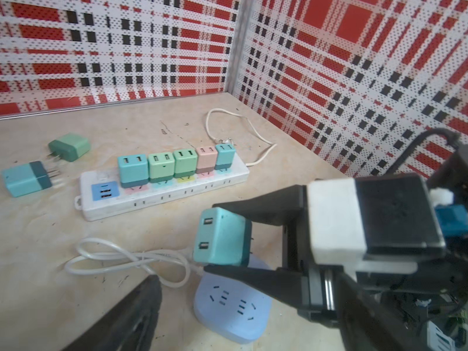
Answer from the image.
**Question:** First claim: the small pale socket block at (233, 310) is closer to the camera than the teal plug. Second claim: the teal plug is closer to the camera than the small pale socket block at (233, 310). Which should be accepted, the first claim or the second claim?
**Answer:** the second claim

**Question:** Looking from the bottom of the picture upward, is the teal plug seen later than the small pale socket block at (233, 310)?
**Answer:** yes

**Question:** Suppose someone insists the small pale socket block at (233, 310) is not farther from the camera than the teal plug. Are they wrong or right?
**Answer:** wrong

